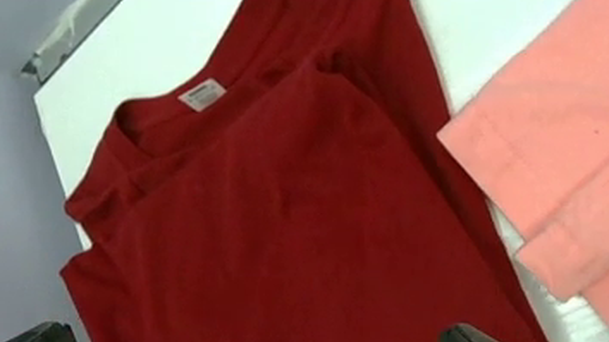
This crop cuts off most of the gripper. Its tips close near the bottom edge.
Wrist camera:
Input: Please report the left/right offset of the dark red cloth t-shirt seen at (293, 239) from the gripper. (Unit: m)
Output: right 0.016
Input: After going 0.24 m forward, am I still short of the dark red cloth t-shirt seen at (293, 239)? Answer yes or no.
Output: no
